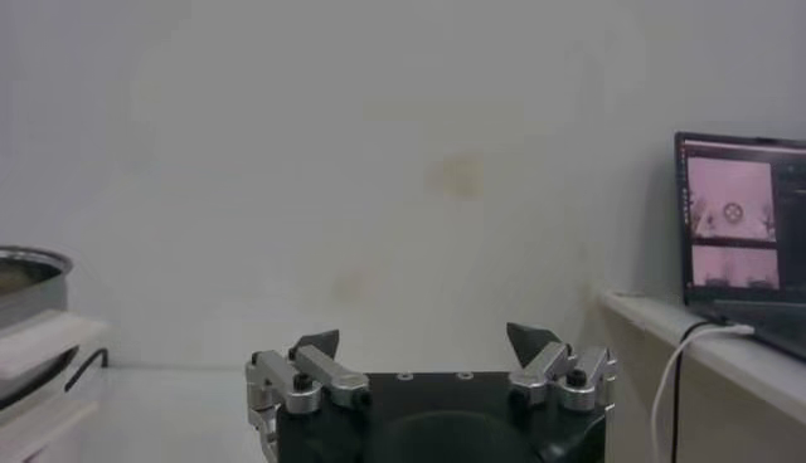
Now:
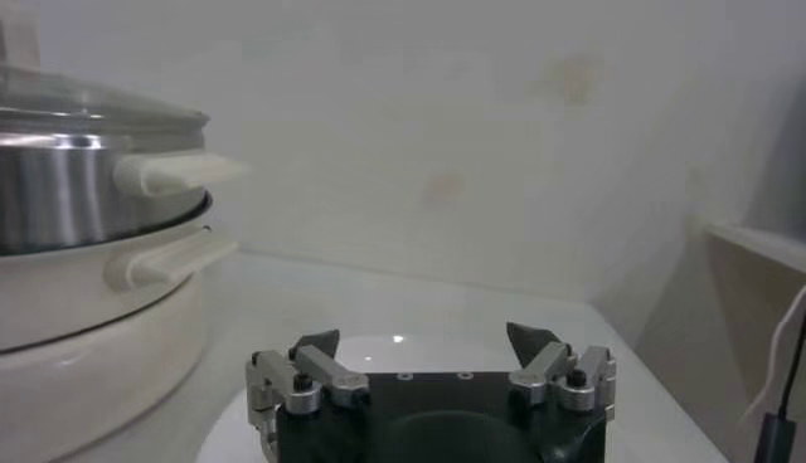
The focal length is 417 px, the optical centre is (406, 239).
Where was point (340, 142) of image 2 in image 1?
[242, 250]
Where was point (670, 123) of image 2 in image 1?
[549, 208]
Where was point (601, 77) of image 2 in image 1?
[482, 172]
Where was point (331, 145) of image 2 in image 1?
[234, 253]
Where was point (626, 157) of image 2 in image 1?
[516, 241]
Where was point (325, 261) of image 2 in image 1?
[237, 368]
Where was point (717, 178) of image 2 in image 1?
[598, 251]
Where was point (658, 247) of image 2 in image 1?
[558, 319]
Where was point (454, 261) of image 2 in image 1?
[368, 354]
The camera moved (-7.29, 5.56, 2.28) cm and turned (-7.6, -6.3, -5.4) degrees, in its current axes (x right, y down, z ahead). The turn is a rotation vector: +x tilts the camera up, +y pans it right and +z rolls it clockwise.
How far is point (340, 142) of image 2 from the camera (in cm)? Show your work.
Match in image 1: (242, 250)
Lens distortion: small
Corrected for the turn = (242, 250) rotated by (7.6, 6.3, 5.4) degrees = (294, 182)
Parallax in x = 294 − 340 = -46 px
Pixels from centre = 294 − 406 = -112 px
Depth = (focal length × move right − pixels from centre × move ahead) / parallax = (417 × (-7.29) − (-112) × 2.28) / (-46) = (-3039.93 − (-255.36)) / (-46) = -2784.57 / (-46) = 60.5 cm
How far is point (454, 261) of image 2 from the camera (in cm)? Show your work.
Match in image 1: (368, 354)
Lens distortion: small
Corrected for the turn = (368, 354) rotated by (7.6, 6.3, 5.4) degrees = (407, 294)
Parallax in x = 407 − 454 = -47 px
Pixels from centre = 407 − 406 = 1 px
Depth = (focal length × move right − pixels from centre × move ahead) / parallax = (417 × (-7.29) − 1 × 2.28) / (-47) = (-3039.93 − 2.28) / (-47) = -3042.21 / (-47) = 64.7 cm
